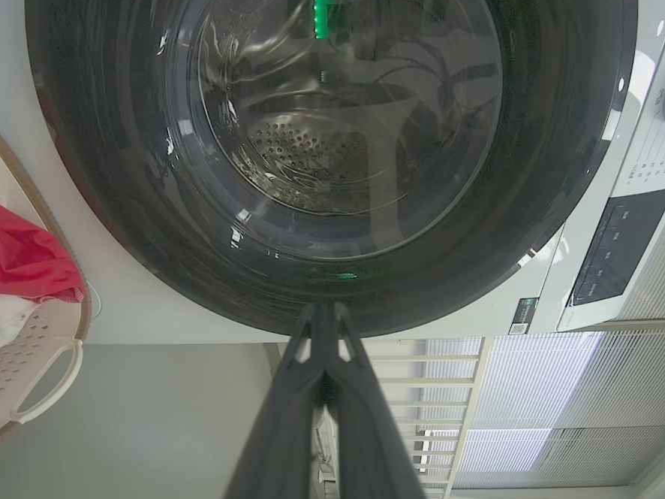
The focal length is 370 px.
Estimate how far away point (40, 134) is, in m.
0.366
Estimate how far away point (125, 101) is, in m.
0.320
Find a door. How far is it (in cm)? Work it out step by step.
Pixel: (91, 179)
Edge pixels: (64, 163), (594, 163)
Apparent size = 594 - 64 = 530 px
True size ~ 48.3 cm
Distance = focal length * true size / apparent size = 370 * 48.3 / 530 = 33.7 cm
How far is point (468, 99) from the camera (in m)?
0.333
